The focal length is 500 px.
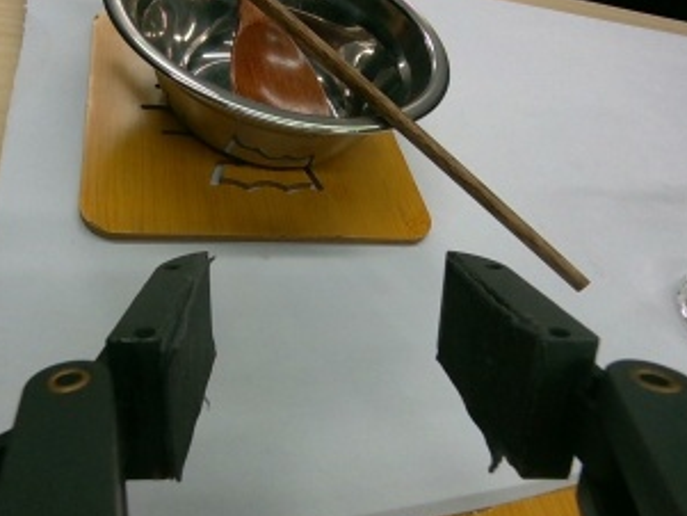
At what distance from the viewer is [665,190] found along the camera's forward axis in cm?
31.1

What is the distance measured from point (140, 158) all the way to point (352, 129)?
3.35 inches

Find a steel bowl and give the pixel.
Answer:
(284, 140)

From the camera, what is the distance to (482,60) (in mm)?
336

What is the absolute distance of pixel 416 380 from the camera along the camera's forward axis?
0.571 feet

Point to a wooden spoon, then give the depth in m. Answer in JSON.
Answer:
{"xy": [279, 71], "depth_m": 0.202}

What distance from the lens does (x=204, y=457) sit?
13.5 cm

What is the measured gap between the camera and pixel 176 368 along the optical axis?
71mm

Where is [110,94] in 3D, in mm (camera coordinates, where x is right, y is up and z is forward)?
(-99, 69, 199)

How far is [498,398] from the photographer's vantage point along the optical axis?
3.40 inches

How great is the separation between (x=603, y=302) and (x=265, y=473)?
171 millimetres

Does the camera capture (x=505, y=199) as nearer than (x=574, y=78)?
Yes

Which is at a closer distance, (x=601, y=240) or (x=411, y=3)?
(x=601, y=240)

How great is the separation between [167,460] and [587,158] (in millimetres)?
300

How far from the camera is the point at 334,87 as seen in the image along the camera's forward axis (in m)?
0.23

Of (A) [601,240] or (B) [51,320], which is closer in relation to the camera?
(B) [51,320]

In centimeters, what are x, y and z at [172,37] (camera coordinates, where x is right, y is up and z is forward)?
(-7.6, 9.7, 21.0)

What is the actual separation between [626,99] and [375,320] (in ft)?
0.98

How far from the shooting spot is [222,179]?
193mm

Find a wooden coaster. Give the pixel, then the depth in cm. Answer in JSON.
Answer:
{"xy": [147, 195], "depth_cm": 17.5}
